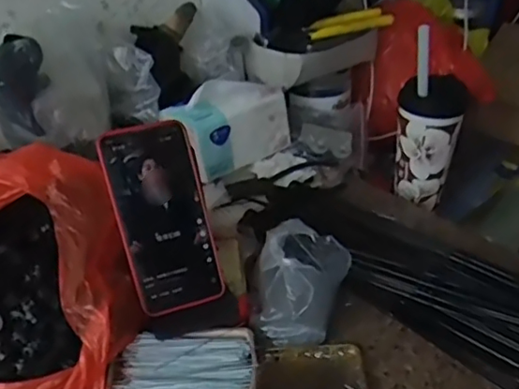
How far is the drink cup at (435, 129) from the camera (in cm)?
75.2
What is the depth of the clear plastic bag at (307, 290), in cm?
58.1
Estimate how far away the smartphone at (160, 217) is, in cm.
51.5
